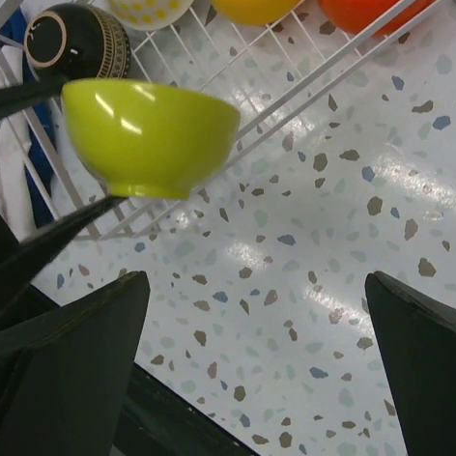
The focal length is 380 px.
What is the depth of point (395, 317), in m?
0.117
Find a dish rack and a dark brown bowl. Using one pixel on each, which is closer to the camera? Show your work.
Dish rack: at (239, 62), depth ~ 41.6 cm
Dark brown bowl: at (75, 41), depth ~ 36.3 cm
Compare the depths: 36.3 < 41.6
Closer to the camera: dark brown bowl
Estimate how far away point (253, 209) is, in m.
0.419
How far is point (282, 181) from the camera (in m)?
0.407
